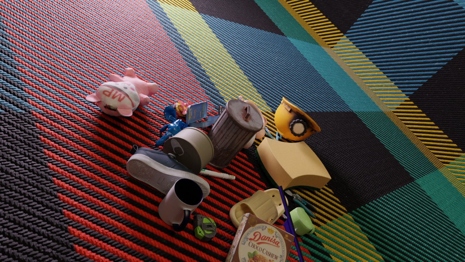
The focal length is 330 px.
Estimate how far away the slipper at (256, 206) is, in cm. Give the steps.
Opposite edges: (229, 212), (283, 204)
Physical size across the view: about 16.4 cm
Size in the image = sqrt((283 - 229)^2 + (212 - 204)^2) = 55 px
Distance from the camera = focal length * physical size / size in the image = 330 * 16.4 / 55 = 98.4 cm
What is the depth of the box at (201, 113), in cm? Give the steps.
Opposite edges: (186, 116), (219, 116)
Physical size across the view: about 11.0 cm
Size in the image = 219 - 186 = 33 px
Distance from the camera = focal length * physical size / size in the image = 330 * 11.0 / 33 = 110.0 cm
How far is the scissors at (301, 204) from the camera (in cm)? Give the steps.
Opposite edges: (285, 190), (315, 217)
Physical size across the view: about 14.2 cm
Size in the image = sqrt((315 - 285)^2 + (217 - 190)^2) = 40 px
Distance from the camera = focal length * physical size / size in the image = 330 * 14.2 / 40 = 117.2 cm
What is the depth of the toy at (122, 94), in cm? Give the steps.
Opposite edges: (108, 75), (148, 103)
Physical size across the view: about 14.9 cm
Size in the image = sqrt((148 - 108)^2 + (103 - 75)^2) = 49 px
Distance from the camera = focal length * physical size / size in the image = 330 * 14.9 / 49 = 100.3 cm
